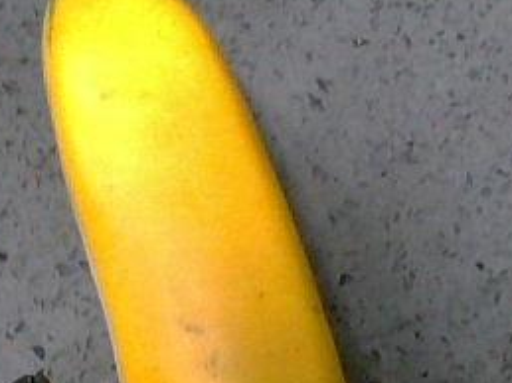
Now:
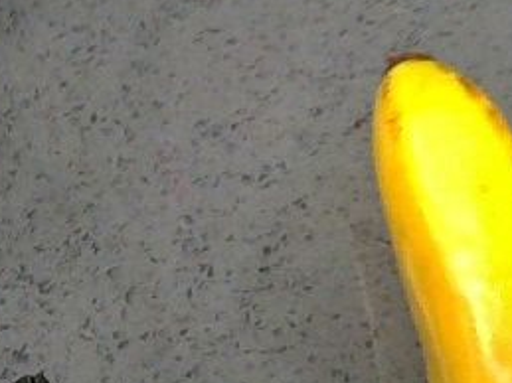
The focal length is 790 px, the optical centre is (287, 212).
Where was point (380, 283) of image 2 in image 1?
out of view
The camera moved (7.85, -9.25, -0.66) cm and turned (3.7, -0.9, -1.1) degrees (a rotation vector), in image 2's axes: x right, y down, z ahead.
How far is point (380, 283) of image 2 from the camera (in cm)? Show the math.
Match in image 1: out of view, so can't triangulate
Depth by eye ≈ 20.9 cm
